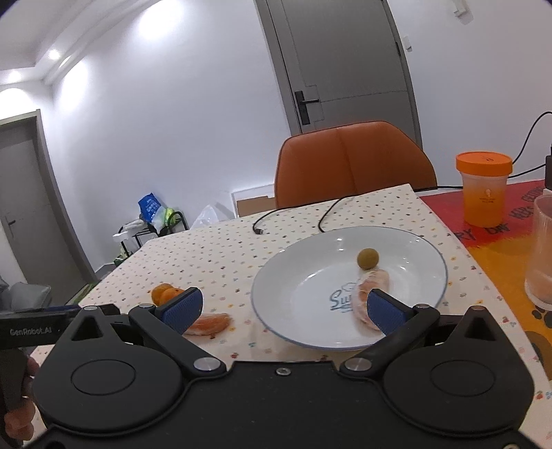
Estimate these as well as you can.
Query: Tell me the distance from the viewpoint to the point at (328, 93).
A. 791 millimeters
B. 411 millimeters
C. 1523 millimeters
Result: C
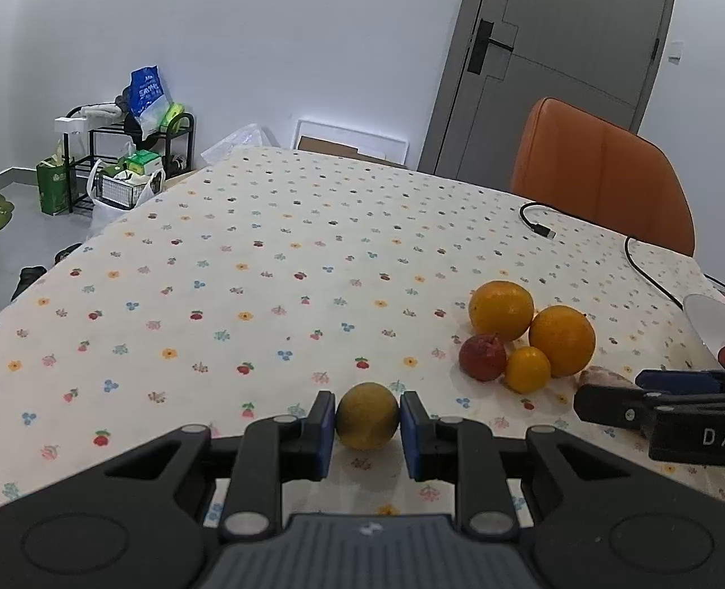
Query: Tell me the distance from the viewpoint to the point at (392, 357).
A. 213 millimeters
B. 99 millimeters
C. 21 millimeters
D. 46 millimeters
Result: A
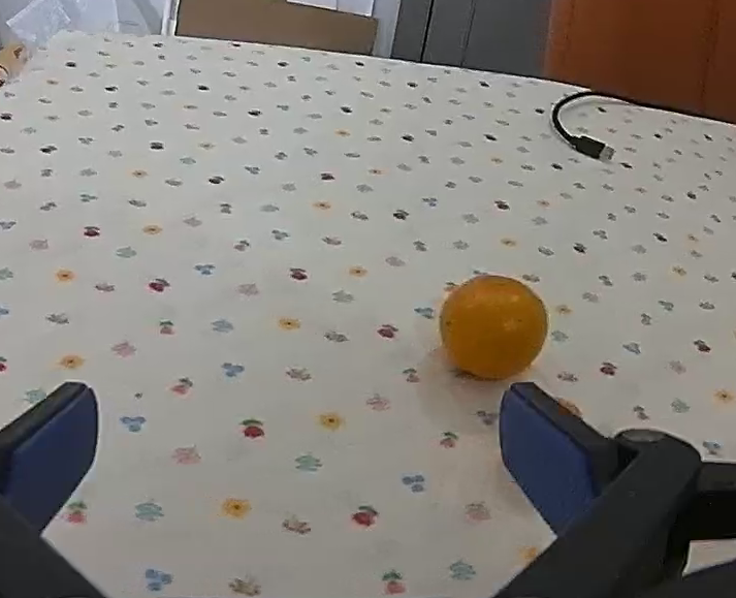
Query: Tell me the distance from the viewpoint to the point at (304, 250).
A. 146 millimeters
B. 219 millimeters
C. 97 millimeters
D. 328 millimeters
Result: D
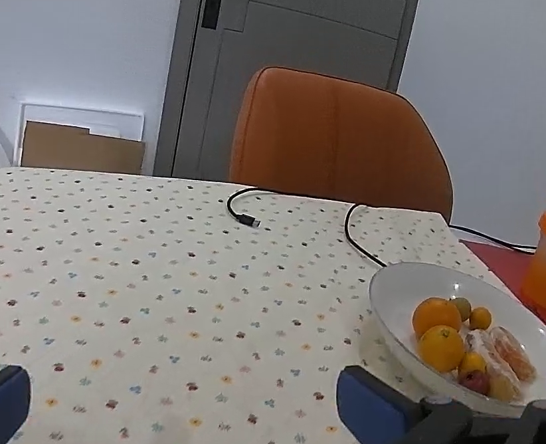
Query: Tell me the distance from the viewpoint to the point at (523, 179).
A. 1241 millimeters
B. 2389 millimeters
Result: A
